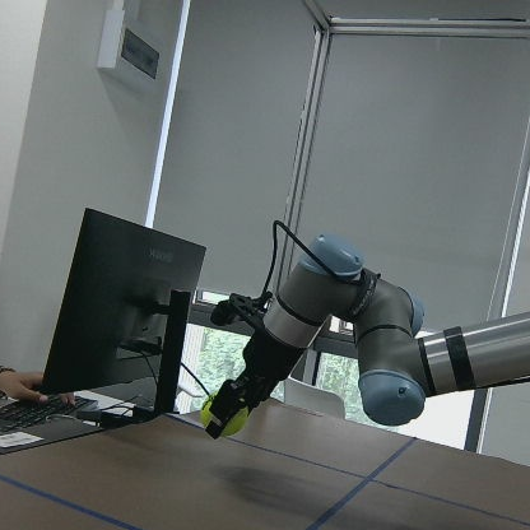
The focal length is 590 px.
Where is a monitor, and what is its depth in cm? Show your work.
Position in the image: (131, 280)
Edge pixels: (109, 384), (142, 226)
Apparent size = √((142 - 109)² + (384 - 226)²) = 161 px
Actual size ≈ 31.1 cm
Distance from the camera = focal length · actual size / apparent size = 590 · 31.1 / 161 = 114.0 cm
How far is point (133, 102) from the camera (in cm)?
257.3
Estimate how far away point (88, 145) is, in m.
2.355
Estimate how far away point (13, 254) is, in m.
2.076
